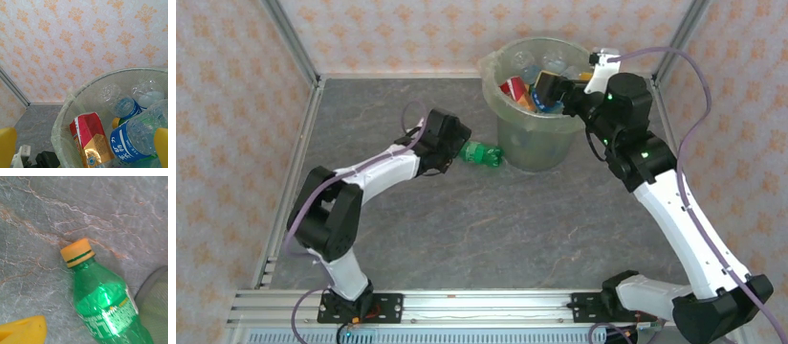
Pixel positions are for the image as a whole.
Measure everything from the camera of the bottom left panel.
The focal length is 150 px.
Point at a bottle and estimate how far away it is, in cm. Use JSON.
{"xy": [107, 309], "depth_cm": 13.9}
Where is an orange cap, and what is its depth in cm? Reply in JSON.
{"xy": [76, 252], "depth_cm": 13.8}
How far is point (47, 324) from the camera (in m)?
0.160
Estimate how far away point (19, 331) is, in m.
0.071
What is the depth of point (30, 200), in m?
0.135
